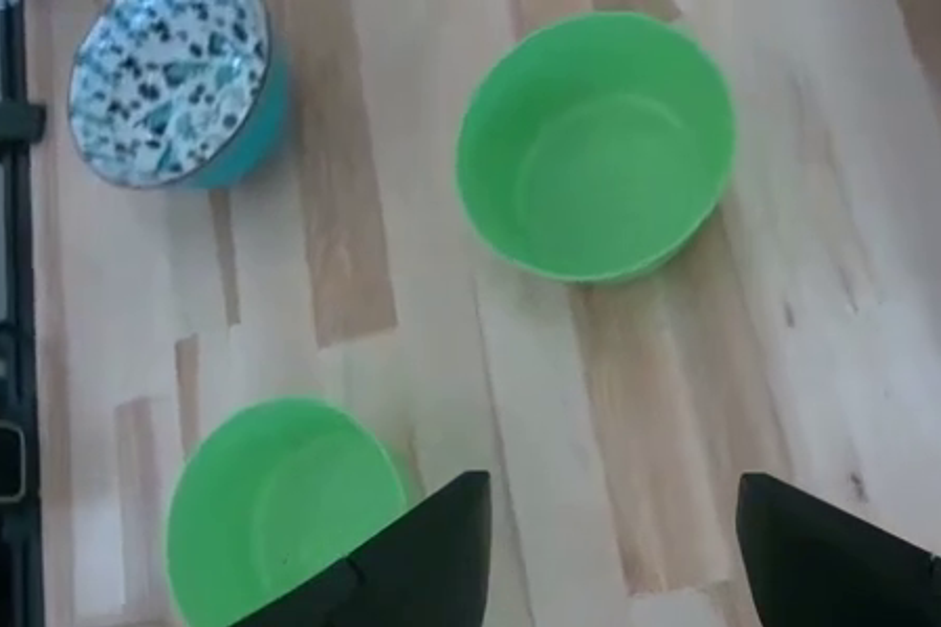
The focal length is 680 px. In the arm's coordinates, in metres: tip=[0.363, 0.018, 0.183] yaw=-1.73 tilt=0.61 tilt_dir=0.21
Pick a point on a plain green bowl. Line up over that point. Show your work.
Plain green bowl: at (596, 139)
Going straight down, the gripper lands at: (687, 518)
Gap right in the image: about -0.037 m
Gap up in the image: about 0.179 m
Image right, in the arm's axes = (cos(yaw), sin(yaw)) = (cos(-1.73), sin(-1.73)) = (-0.159, -0.987)
Image up, in the arm's axes = (-sin(yaw), cos(yaw)) = (0.987, -0.159)
Move = gap right * image right + gap up * image up = -0.037 * (-0.159, -0.987) + 0.179 * (0.987, -0.159) = (0.183, 0.008) m
Target = tip + move = (0.363, 0.018) + (0.183, 0.008) = (0.546, 0.026) m
Distance to move = sqrt(0.183^2 + 0.008^2) = 0.183 m
Lined up to begin with (within 0.02 m)? 0.183 >= 0.02, so no
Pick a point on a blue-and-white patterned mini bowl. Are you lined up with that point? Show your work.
Blue-and-white patterned mini bowl: at (177, 97)
Going straight down, the gripper lands at: (687, 518)
Gap right in the image: about -0.273 m
Gap up in the image: about 0.232 m
Image right, in the arm's axes = (cos(yaw), sin(yaw)) = (cos(-1.73), sin(-1.73)) = (-0.159, -0.987)
Image up, in the arm's axes = (-sin(yaw), cos(yaw)) = (0.987, -0.159)
Move = gap right * image right + gap up * image up = -0.273 * (-0.159, -0.987) + 0.232 * (0.987, -0.159) = (0.272, 0.233) m
Target = tip + move = (0.363, 0.018) + (0.272, 0.233) = (0.635, 0.251) m
Distance to move = sqrt(0.272^2 + 0.233^2) = 0.358 m
Lined up (within 0.02 m)? 0.358 >= 0.02, so no
